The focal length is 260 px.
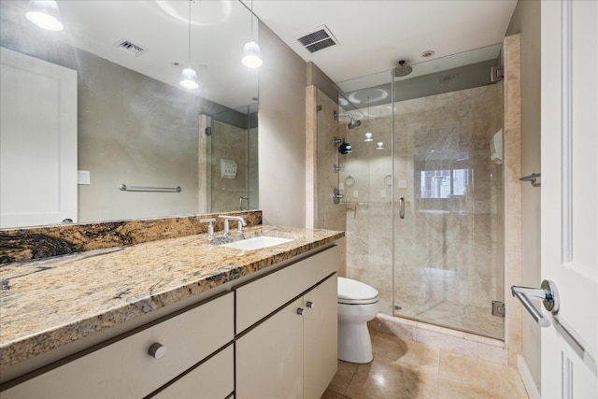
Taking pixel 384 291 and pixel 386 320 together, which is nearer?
pixel 386 320

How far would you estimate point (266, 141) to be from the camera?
6.66 ft

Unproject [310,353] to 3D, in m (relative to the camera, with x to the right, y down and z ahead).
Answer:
(0.06, 0.76, 1.27)

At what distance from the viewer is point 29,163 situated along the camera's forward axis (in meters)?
0.93

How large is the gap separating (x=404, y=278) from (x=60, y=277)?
2872 millimetres

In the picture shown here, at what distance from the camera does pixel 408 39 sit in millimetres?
2086

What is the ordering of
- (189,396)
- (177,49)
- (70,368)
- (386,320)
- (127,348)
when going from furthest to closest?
(386,320) > (177,49) > (189,396) > (127,348) > (70,368)

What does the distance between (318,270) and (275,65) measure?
5.47 feet

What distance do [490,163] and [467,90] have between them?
30.4 inches

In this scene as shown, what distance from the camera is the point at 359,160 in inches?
122

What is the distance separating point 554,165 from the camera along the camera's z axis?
0.55 metres

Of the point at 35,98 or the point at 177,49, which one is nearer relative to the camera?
the point at 35,98

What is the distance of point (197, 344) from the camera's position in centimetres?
69

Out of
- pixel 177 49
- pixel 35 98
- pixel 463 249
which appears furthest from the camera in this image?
pixel 463 249

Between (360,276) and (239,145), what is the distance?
7.15 feet

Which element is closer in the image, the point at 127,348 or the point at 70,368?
the point at 70,368

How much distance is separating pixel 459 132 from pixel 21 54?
3.10 m

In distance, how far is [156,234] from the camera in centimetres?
127

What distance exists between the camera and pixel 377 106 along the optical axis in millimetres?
2949

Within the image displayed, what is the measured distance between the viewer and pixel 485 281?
238 cm

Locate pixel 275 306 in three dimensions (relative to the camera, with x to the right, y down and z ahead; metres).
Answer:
(-0.09, 0.42, 1.01)

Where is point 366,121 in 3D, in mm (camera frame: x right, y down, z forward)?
(809, -926, 3061)

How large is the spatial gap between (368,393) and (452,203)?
1980 millimetres
